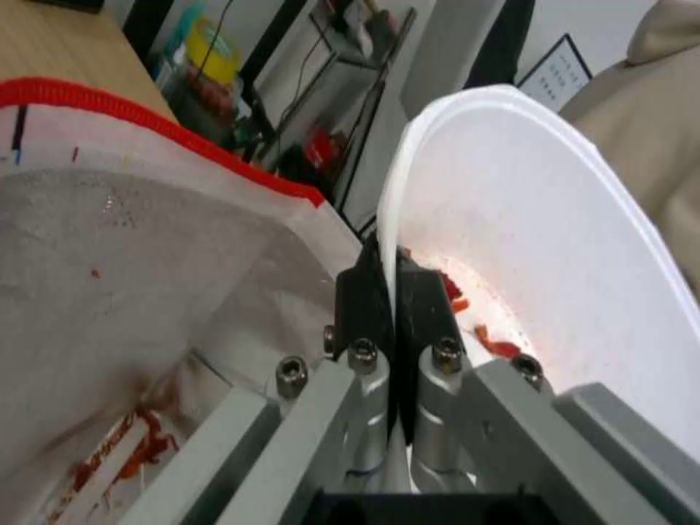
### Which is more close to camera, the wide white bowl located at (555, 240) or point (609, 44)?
The wide white bowl located at (555, 240) is the nearer one.

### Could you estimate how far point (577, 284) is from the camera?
Roughly 0.21 metres from the viewpoint.

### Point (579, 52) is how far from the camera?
Somewhere near 1.81 metres.

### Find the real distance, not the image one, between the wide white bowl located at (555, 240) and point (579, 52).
Roughly 2.09 metres.

